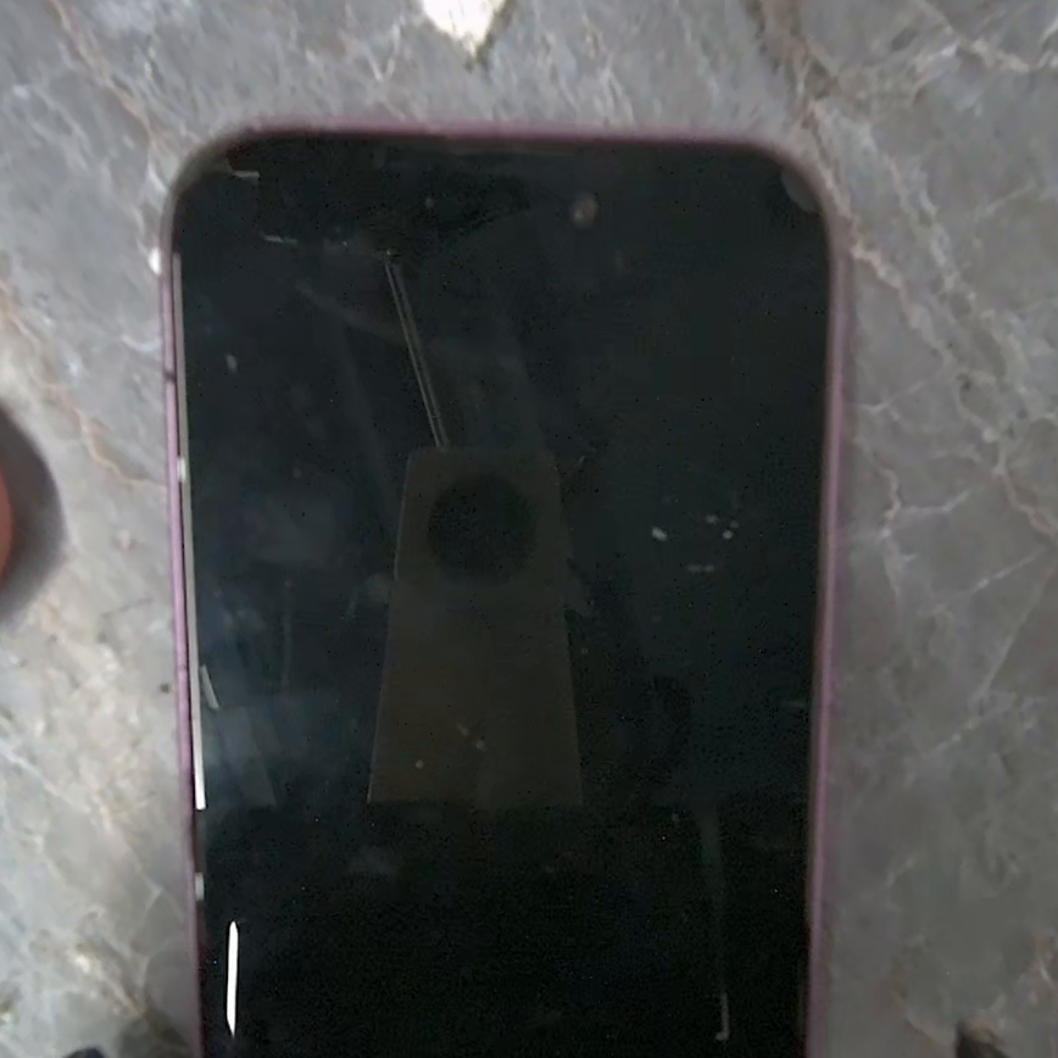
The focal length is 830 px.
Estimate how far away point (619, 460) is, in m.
0.096
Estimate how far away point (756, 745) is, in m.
0.101
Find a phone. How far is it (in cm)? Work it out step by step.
Location: (500, 340)
Endpoints: (187, 759), (814, 759)
Size in the image = 814 − 187 = 627 px
Real size ≈ 7.5 cm
Depth = focal length × real size ÷ size in the image = 830 × 7.5 ÷ 627 = 9.9 cm
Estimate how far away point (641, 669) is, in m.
0.098
